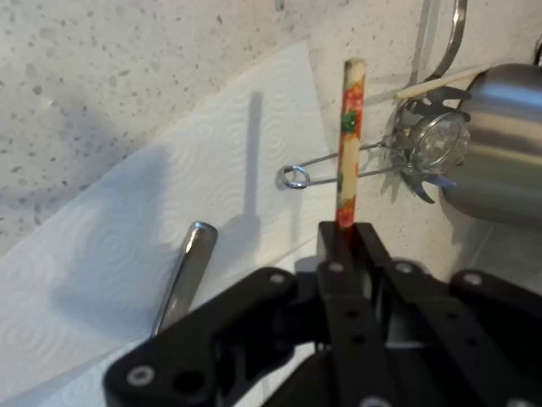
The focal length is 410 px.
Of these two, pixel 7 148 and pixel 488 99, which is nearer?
pixel 7 148

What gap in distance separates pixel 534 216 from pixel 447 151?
0.535ft

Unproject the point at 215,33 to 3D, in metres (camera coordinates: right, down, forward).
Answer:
(-0.025, -0.076, 0.186)

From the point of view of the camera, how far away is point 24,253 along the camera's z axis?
156mm

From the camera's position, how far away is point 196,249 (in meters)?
0.21

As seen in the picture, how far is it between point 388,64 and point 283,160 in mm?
114

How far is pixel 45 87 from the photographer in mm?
145

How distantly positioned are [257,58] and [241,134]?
0.04 metres

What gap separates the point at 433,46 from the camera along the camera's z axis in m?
0.33

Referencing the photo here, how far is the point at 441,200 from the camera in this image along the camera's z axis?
0.43 m

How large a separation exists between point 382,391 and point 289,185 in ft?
0.57

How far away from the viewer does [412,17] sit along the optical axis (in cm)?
29.4

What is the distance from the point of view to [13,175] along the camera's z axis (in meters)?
0.15

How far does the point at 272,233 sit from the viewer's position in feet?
0.84

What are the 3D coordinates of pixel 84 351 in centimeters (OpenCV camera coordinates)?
(-8.4, 6.7, 18.6)

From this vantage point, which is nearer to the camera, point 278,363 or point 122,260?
point 278,363

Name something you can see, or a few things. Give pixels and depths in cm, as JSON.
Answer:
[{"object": "steel kettle", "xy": [537, 147], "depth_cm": 37.1}, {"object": "thin pale chopstick", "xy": [349, 142], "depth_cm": 15.5}, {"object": "clawed metal utensil", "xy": [430, 142], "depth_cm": 29.8}, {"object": "silver handle", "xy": [187, 271], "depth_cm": 21.0}, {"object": "white wrinkled kitchen paper", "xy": [75, 237], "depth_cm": 16.9}]

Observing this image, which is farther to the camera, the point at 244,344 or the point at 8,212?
the point at 8,212
